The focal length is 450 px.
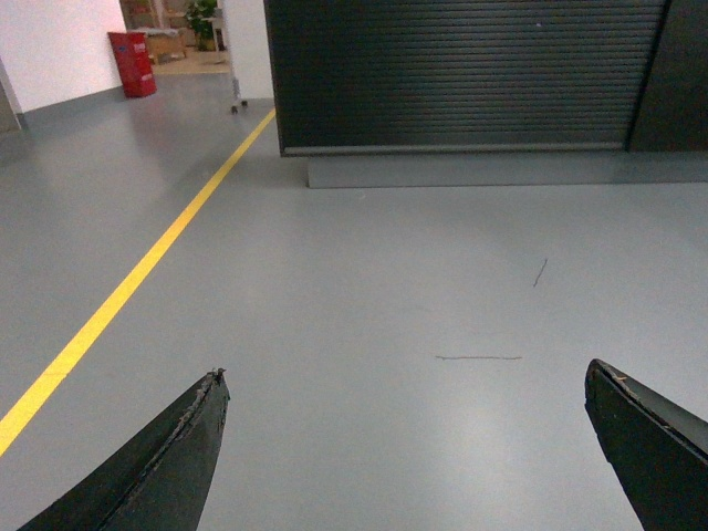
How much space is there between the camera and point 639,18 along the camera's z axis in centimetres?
151.2

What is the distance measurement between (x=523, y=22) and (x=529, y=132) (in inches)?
14.88

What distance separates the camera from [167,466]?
7.5 cm

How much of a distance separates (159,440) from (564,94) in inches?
73.67

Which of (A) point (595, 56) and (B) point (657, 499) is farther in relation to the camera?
(A) point (595, 56)

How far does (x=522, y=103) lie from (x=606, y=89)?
30.7 cm

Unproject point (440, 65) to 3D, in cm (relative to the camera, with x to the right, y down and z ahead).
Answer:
(27.5, -74.5, 158.2)

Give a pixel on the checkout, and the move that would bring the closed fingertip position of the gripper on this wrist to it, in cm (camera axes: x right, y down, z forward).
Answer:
(466, 71), offset (35.9, -75.2, 149.0)

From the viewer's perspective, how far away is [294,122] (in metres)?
1.686

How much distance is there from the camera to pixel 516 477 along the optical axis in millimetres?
724

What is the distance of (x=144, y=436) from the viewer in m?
0.079

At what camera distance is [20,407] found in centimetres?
86.4

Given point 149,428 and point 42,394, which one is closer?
point 149,428

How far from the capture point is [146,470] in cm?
7.1

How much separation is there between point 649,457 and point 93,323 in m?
1.228

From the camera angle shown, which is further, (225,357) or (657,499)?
(225,357)

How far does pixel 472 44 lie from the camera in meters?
1.549

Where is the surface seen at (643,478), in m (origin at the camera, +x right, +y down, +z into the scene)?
(0.052, 0.038, 0.082)
